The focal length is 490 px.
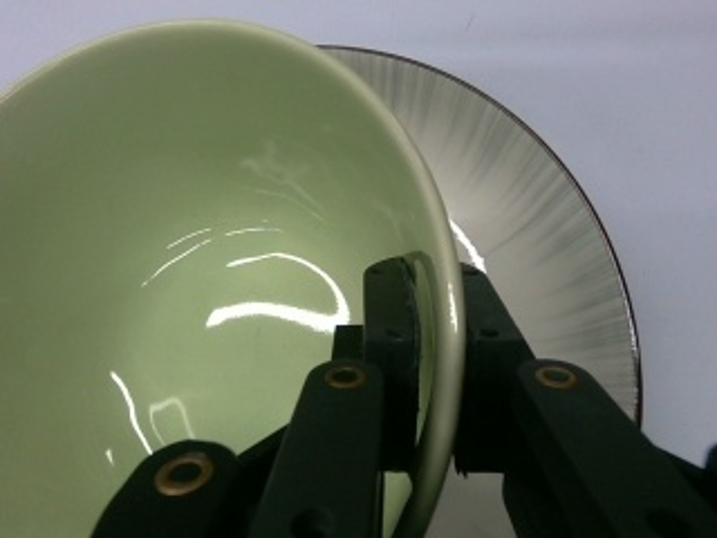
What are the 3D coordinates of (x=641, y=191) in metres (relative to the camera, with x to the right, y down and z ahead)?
(0.083, -0.023, 0.139)

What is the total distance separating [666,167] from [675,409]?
69 millimetres

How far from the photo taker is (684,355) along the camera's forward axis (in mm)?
123

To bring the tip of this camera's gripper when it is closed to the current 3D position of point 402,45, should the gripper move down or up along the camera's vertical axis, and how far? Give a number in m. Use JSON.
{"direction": "up", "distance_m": 0.087}

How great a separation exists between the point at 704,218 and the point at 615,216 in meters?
0.024

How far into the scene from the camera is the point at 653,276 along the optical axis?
0.131 m

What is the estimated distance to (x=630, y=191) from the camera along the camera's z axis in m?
0.139

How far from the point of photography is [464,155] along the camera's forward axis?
136mm

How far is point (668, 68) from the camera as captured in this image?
14.8 cm

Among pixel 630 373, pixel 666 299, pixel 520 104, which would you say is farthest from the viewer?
pixel 520 104

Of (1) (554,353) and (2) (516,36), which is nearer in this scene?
(1) (554,353)

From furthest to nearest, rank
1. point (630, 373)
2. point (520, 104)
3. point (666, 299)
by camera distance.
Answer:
point (520, 104) > point (666, 299) > point (630, 373)

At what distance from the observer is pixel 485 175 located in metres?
0.133

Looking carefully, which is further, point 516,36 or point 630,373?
point 516,36

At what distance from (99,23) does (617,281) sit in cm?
22.3

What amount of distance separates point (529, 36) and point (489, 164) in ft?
0.204

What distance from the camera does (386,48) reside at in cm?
17.1

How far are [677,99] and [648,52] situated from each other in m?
0.019

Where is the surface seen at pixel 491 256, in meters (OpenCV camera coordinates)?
(0.038, -0.003, 0.135)

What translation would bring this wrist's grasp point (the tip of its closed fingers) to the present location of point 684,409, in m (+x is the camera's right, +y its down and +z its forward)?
(0.070, 0.027, 0.008)

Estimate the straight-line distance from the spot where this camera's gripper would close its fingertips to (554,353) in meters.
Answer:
0.038

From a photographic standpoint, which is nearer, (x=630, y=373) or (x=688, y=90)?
(x=630, y=373)

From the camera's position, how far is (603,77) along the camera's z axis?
0.152 meters

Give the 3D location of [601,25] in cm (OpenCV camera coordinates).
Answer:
(8.1, -8.0, 15.7)

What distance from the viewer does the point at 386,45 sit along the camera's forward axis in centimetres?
17.2
